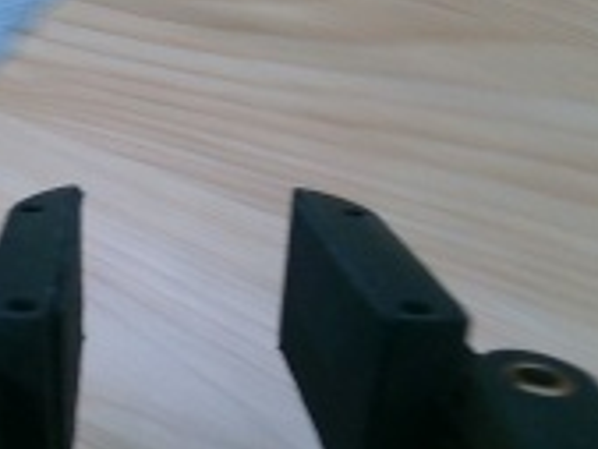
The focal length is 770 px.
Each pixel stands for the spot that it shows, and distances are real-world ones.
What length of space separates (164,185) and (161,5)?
0.223 ft

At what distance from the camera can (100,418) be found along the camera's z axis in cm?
13.8

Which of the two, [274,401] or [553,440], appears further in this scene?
[274,401]

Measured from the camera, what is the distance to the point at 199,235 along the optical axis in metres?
0.17

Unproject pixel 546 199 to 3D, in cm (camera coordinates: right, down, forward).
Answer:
(5.1, -0.5, 17.9)

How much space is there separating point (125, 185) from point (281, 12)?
0.242ft

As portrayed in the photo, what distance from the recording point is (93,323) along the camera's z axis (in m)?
0.15

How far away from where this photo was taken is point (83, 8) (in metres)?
0.21

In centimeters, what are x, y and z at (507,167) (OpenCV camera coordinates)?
(4.4, -1.3, 18.4)

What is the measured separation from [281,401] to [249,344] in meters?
0.01

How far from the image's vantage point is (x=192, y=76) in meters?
0.20

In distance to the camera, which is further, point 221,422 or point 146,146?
point 146,146

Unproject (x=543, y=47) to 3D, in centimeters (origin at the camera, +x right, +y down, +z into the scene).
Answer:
(5.9, -4.5, 21.1)

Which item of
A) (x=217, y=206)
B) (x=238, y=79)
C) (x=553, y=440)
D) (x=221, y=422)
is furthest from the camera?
(x=238, y=79)

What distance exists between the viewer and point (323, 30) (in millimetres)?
212

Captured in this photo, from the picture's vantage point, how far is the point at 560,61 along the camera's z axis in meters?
0.21

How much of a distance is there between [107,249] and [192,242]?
18 millimetres

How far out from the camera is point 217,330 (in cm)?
15.2

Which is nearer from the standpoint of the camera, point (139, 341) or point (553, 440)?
point (553, 440)

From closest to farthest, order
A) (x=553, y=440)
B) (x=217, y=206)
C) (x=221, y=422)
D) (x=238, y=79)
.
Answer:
(x=553, y=440), (x=221, y=422), (x=217, y=206), (x=238, y=79)

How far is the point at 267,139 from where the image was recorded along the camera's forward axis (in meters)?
0.18

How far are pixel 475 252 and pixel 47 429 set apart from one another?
0.373 feet
